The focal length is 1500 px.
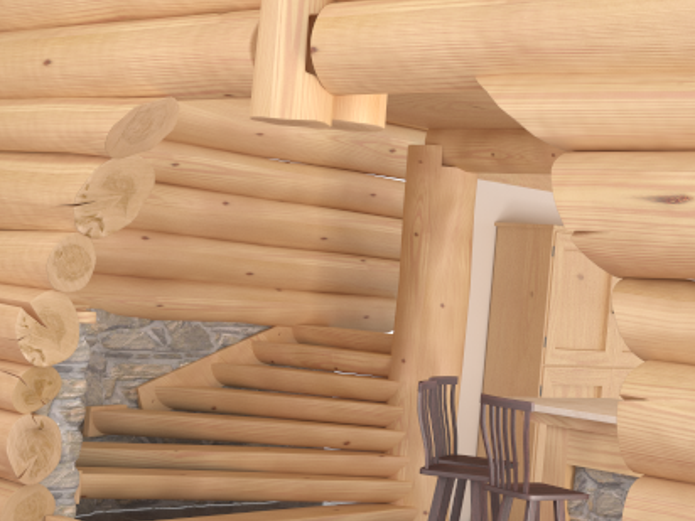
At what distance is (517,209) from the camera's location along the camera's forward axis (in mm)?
12017

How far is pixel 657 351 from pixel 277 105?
95.5 inches

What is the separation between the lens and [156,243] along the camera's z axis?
11.1 metres

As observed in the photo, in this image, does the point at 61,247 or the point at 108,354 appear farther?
the point at 108,354

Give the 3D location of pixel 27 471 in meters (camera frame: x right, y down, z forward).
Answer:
(-1.87, 1.24, 8.97)

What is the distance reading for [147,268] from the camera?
11.1 meters

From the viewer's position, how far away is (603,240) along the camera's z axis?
19.3 ft

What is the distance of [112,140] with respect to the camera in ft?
28.0

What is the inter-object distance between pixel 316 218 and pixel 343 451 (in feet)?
6.59

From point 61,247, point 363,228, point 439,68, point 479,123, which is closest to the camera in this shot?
point 439,68

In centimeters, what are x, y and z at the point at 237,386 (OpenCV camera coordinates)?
(-85, 98, 1167)

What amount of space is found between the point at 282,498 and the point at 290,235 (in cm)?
237

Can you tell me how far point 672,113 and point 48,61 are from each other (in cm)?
439

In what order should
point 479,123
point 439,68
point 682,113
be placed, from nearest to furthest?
1. point 682,113
2. point 439,68
3. point 479,123

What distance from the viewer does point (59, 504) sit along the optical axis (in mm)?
9274

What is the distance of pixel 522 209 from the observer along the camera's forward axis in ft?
39.6

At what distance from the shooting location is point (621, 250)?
5842 mm

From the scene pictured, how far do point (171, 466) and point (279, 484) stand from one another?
75 centimetres

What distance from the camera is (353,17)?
711 cm

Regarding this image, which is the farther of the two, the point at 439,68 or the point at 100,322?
the point at 100,322

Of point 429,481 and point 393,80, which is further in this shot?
point 429,481

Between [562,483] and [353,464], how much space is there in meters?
3.14

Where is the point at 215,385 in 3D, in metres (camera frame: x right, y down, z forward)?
(-1.01, 0.96, 11.63)
